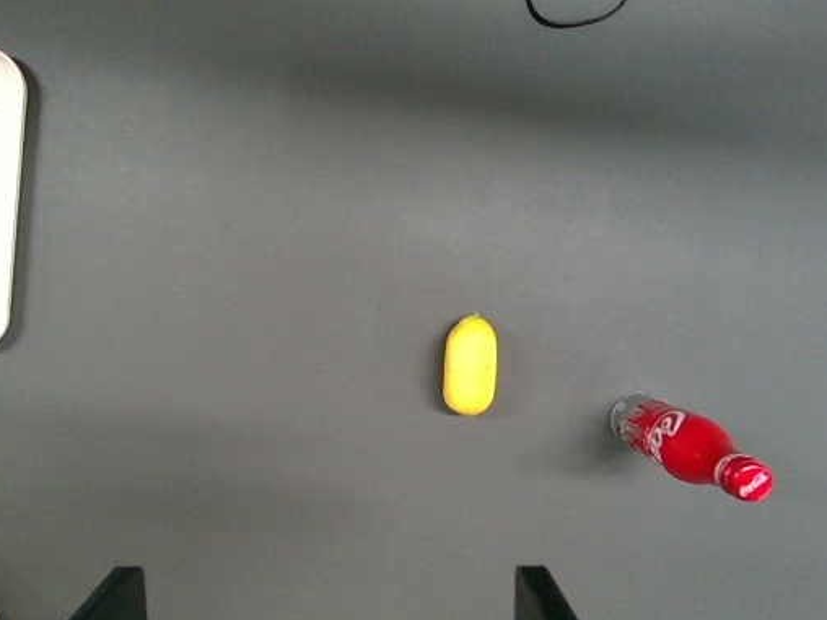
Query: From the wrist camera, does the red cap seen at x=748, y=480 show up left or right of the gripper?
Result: Right.
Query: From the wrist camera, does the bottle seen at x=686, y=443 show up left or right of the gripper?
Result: Right.
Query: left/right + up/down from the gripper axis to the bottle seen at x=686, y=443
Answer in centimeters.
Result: Right by 24.5 centimeters, then down by 4.3 centimeters.
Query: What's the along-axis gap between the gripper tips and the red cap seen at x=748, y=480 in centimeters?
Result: 24.3 centimeters.
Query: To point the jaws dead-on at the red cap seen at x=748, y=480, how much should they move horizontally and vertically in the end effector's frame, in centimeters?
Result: Right by 25.7 centimeters, then down by 5.4 centimeters.
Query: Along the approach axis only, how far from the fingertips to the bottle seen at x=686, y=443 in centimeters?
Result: 29.9 centimeters.
